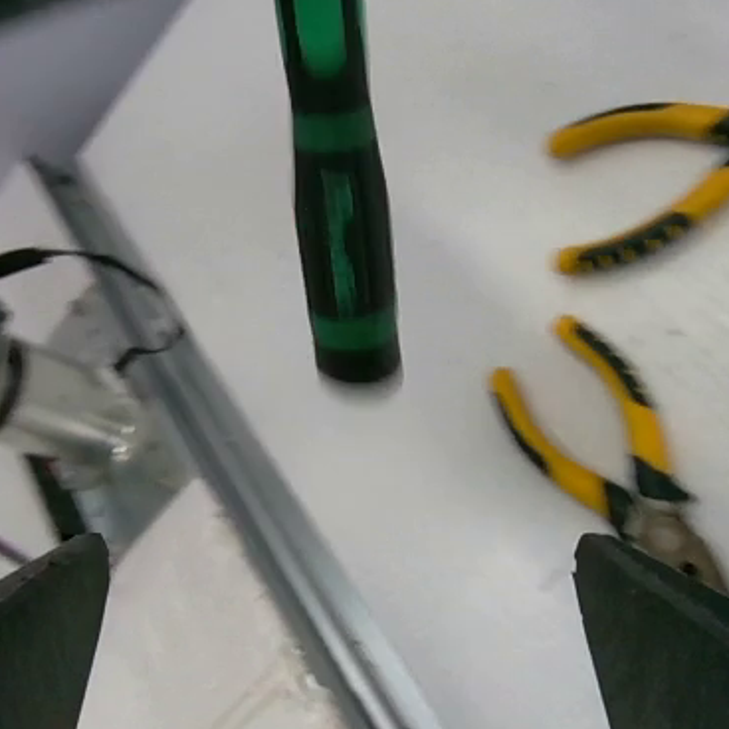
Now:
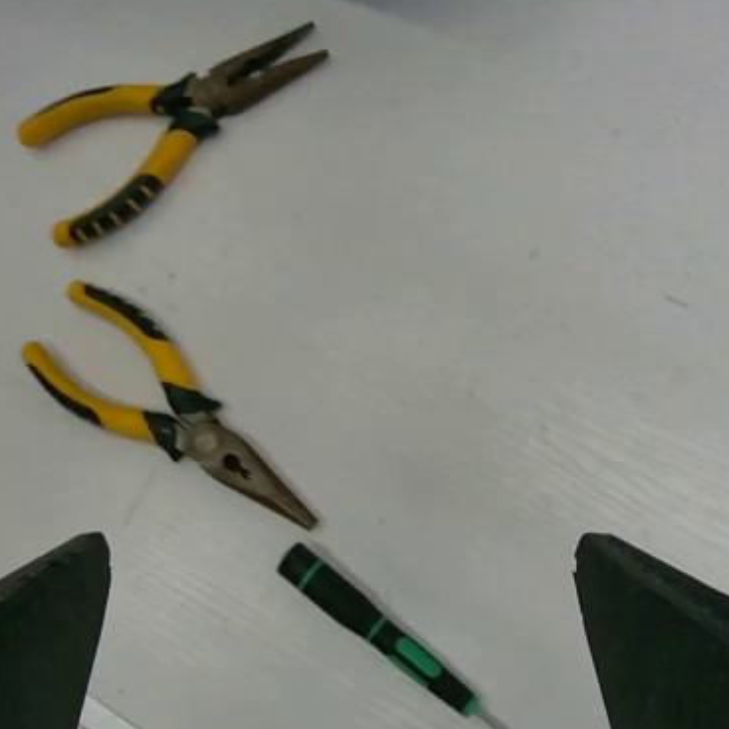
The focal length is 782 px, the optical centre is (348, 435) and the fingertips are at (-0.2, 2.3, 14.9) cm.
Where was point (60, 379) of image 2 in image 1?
[521, 416]
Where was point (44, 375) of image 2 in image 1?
[506, 406]
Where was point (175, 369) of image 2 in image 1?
[650, 443]
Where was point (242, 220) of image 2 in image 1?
out of view
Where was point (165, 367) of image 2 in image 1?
[639, 437]
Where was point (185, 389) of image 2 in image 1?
[654, 469]
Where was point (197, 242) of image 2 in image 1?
[720, 302]
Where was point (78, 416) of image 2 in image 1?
[530, 462]
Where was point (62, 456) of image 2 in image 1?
[504, 499]
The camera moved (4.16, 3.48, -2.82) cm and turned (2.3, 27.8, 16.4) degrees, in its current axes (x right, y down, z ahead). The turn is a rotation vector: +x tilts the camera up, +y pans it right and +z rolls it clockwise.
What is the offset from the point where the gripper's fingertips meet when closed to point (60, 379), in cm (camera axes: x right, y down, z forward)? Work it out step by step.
Same point in image 1: (521, 416)
Lens distortion: small
With the camera's turn undone = (521, 416) rotated by (-2.3, -27.8, -16.4) degrees = (131, 454)
Shift in y = 454 − 379 = 75 px
Pixels from centre = 454 − 435 = 19 px
Depth = (focal length × move down − pixels from centre × move ahead) ÷ shift = (782 × 3.48 − 19 × (-2.82)) ÷ 75 = (2721.36 − (-53.58)) ÷ 75 = 2774.94 ÷ 75 = 37.0 cm
Right of the camera = (x − centre x) × depth ÷ focal length = (60 − 348) × 37.0 ÷ 782 = -13.6 cm
Down from the camera = (y − centre y) × depth ÷ focal length = (379 − 435) × 37.0 ÷ 782 = -2.6 cm
Offset = (right, down, depth) − fingertips = (-13.6, -2.6, 37.0) − (-0.2, 2.3, 14.9) = (-13.4, -4.9, 22.1) cm
Between the fingers? no
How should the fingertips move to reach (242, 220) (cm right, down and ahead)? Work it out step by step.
Same point in image 1: out of view, so can't triangulate
Depth by eye ≈ 37.0 cm
Right of the camera = (x − centre x) × depth ÷ focal length = (242 − 348) × 37.0 ÷ 782 = -5.0 cm
Down from the camera = (y − centre y) × depth ÷ focal length = (220 − 435) × 37.0 ÷ 782 = -10.2 cm
Offset = (right, down, depth) − fingertips = (-5.0, -10.2, 37.0) − (-0.2, 2.3, 14.9) = (-4.8, -12.5, 22.1) cm
Between the fingers? no
